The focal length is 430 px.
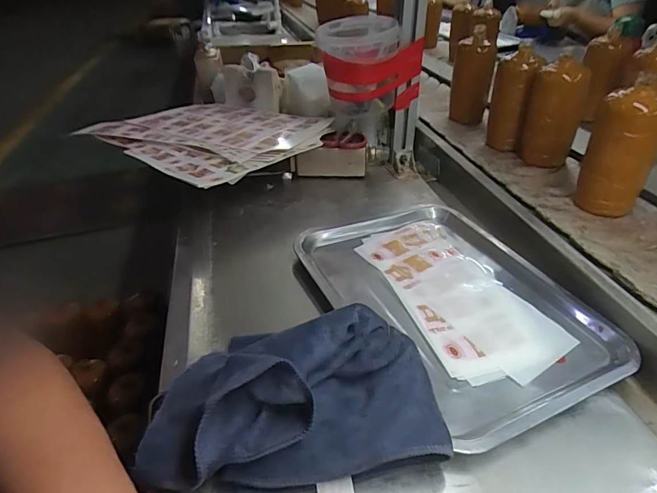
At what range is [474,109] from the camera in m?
1.05

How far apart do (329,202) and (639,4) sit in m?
2.01

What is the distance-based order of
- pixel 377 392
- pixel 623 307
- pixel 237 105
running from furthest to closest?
1. pixel 237 105
2. pixel 623 307
3. pixel 377 392

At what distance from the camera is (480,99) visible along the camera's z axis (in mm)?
1039

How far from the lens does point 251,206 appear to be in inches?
27.89

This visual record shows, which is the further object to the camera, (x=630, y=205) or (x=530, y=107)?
(x=530, y=107)

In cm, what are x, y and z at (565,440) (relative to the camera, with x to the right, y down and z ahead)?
(20.4, 16.6, 35.8)

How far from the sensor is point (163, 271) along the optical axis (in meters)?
2.05

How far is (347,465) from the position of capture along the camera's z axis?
0.32 meters

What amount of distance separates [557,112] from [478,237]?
0.34 m

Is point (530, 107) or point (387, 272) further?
point (530, 107)

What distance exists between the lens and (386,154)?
0.83 m

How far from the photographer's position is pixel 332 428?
344 mm

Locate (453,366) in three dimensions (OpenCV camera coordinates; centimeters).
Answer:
(12.4, 12.0, 41.9)

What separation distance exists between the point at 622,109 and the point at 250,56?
2.883ft

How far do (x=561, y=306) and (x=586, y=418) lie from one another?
145 mm

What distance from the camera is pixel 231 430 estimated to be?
1.044 feet

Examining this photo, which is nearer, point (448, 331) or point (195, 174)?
point (448, 331)

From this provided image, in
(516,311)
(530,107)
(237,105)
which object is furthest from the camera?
(237,105)

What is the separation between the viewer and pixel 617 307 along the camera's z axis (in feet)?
1.45

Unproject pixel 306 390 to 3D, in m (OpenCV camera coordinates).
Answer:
(-0.016, 0.109, 0.323)

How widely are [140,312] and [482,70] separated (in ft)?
3.40

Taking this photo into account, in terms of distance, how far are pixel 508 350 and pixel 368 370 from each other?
0.17 m
